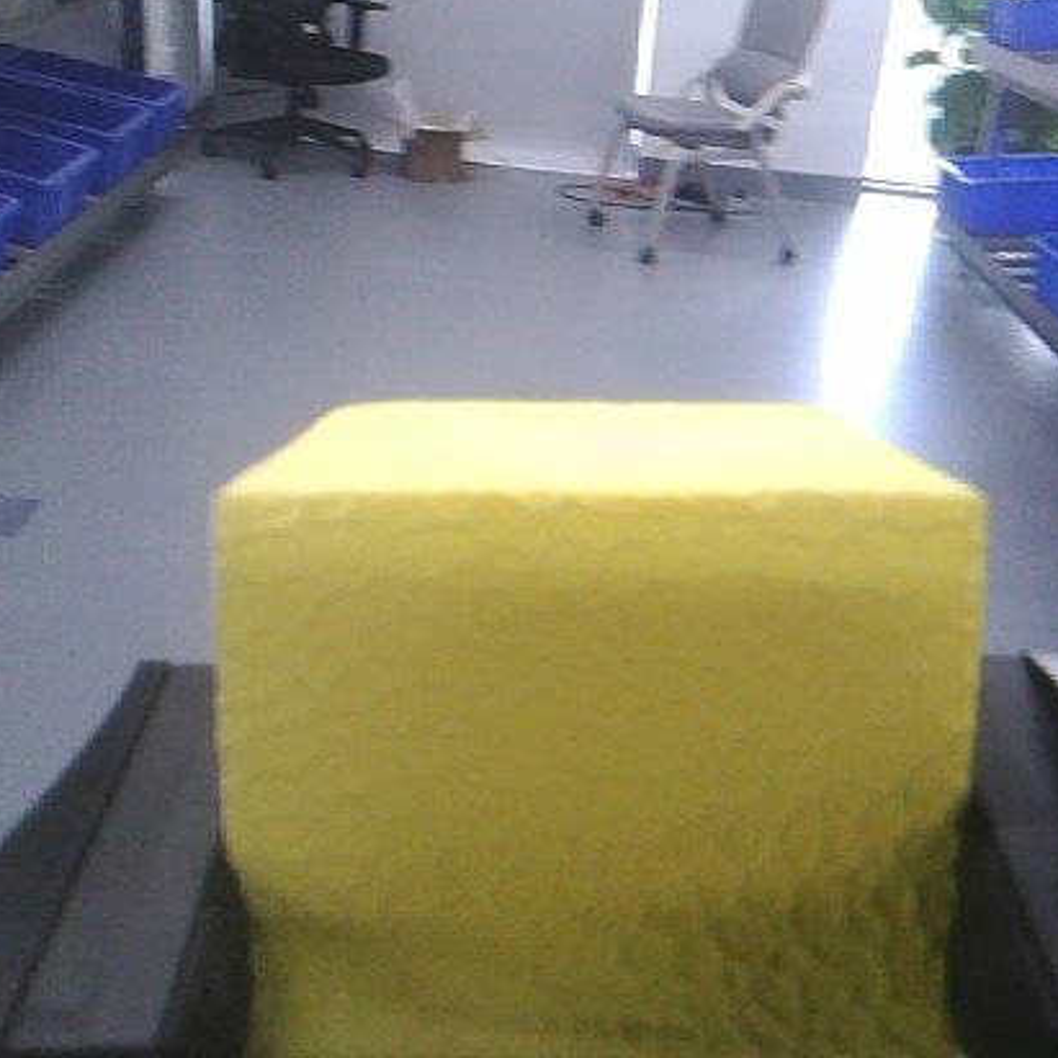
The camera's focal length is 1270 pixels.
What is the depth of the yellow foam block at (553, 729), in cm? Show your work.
Real size ≈ 5.1 cm
Edges: (220, 729), (974, 729)
Apparent size = 974 - 220 = 754 px
Depth = focal length · real size / apparent size = 1270 · 5.1 / 754 = 8.6 cm
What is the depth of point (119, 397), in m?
2.677
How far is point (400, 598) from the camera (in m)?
0.080
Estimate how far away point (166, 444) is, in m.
2.499
